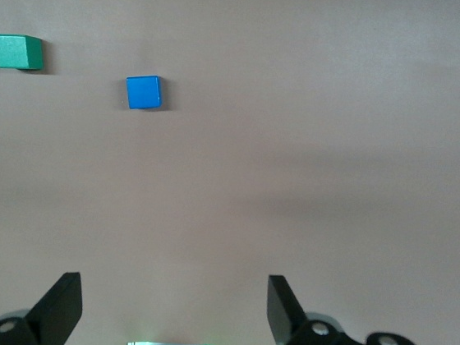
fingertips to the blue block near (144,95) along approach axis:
371 mm
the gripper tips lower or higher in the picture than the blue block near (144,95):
Lower
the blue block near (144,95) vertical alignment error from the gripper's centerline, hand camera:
Up 133 mm
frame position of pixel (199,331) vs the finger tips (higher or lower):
Lower
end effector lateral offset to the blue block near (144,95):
Left 74 mm
